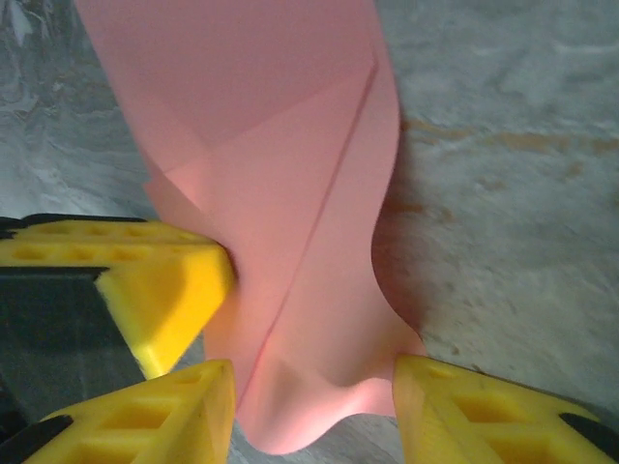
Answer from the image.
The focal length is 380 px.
3D distance between the point at x=316, y=15 and the point at x=355, y=413 = 10.1 centimetres
the point at x=332, y=294 distance from viewpoint = 10.0 centimetres
the point at x=240, y=34 distance to camera = 9.4 centimetres
Euclidean distance the point at x=424, y=69 to the point at x=370, y=322 = 5.8 centimetres
far object the point at x=370, y=322 vs the point at x=49, y=26 = the point at x=49, y=26
measured depth of the point at x=316, y=15 = 7.9 centimetres
